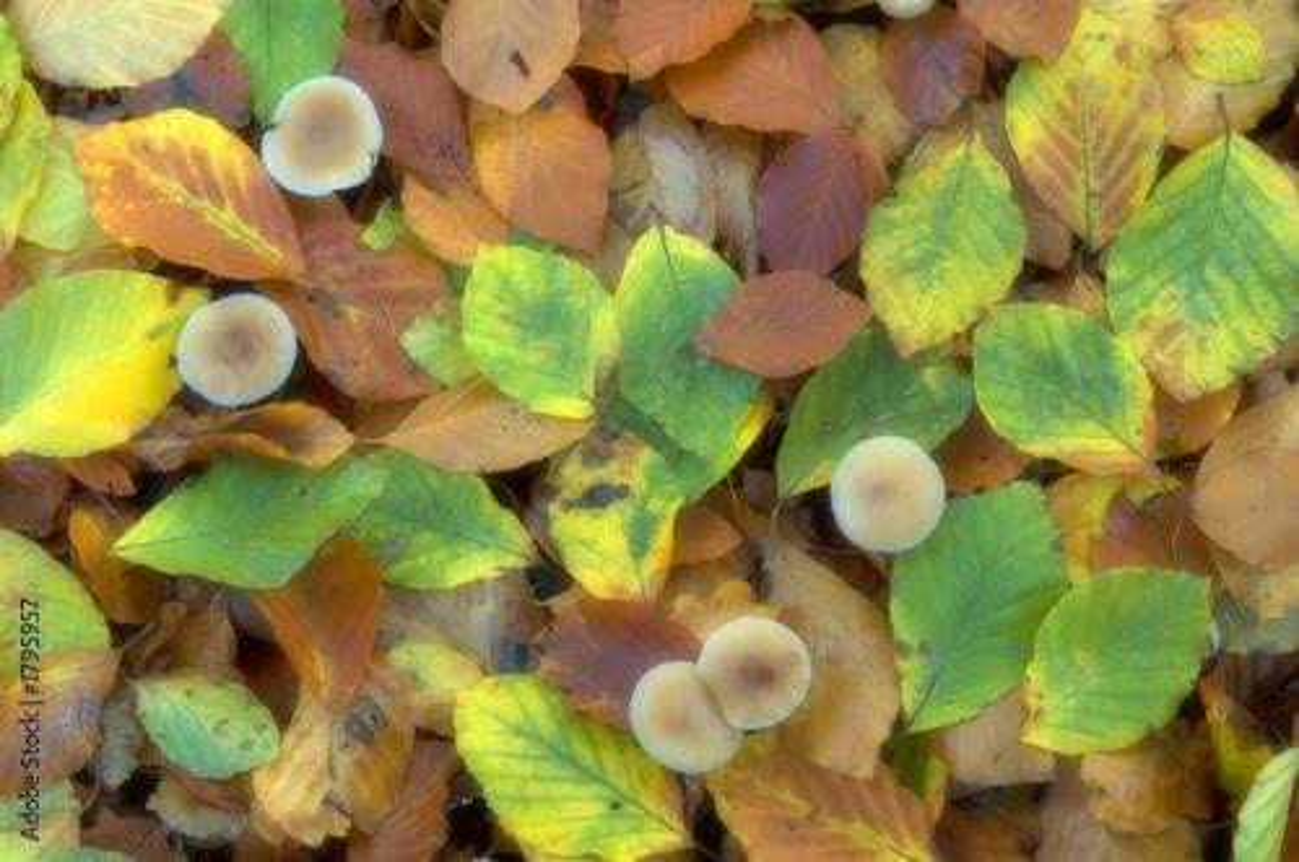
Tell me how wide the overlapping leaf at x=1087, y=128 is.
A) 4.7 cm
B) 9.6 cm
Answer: A) 4.7 cm
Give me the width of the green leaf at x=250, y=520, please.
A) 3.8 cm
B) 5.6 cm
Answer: A) 3.8 cm
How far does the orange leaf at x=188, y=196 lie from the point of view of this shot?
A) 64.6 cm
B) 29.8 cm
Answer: A) 64.6 cm
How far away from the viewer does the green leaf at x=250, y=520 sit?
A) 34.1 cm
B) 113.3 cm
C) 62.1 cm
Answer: C) 62.1 cm
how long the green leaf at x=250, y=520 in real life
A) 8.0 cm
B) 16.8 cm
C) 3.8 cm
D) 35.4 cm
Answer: A) 8.0 cm
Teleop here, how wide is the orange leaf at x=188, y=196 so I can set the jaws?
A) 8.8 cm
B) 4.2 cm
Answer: B) 4.2 cm
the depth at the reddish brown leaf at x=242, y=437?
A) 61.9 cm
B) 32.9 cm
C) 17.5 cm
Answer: A) 61.9 cm
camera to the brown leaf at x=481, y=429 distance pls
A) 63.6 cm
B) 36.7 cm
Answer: A) 63.6 cm
